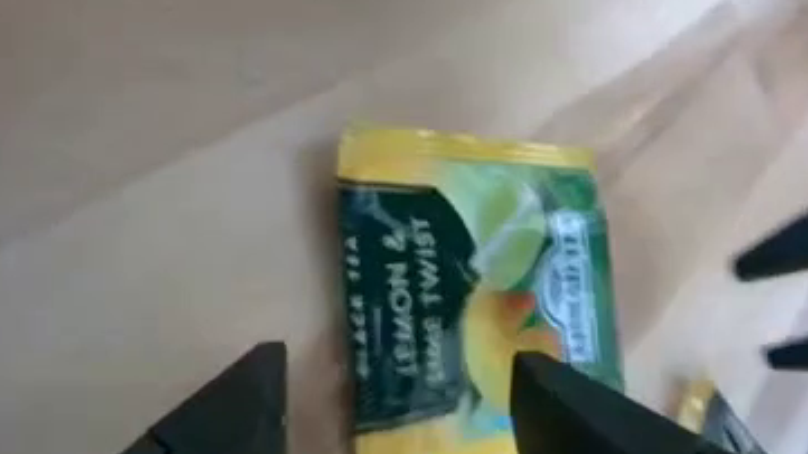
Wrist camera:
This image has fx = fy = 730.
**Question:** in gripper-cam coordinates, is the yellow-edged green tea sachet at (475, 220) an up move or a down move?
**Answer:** up

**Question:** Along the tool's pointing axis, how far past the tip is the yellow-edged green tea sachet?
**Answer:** around 1.6 inches

